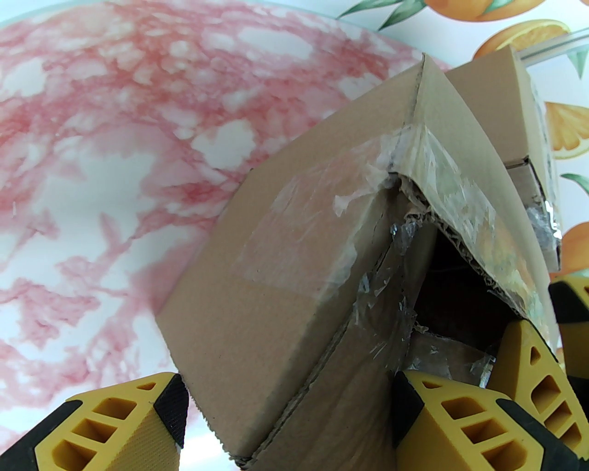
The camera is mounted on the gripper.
L/R offset to the box at <287, 326>	5 mm to the right
the box at <287, 326> vertical misalignment, end effector frame	33 mm up
